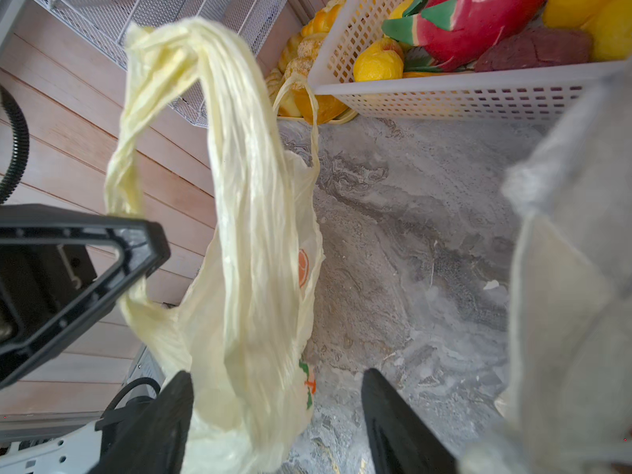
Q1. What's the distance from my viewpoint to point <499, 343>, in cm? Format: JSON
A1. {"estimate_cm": 25.9}

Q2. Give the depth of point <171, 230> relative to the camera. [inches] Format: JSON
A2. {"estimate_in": 22.4}

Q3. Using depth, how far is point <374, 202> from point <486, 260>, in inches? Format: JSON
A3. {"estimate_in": 5.6}

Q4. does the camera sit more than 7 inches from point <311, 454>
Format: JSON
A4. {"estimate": true}

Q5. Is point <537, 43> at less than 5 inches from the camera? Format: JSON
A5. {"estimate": false}

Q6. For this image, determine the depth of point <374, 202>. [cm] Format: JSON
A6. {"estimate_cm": 37.7}

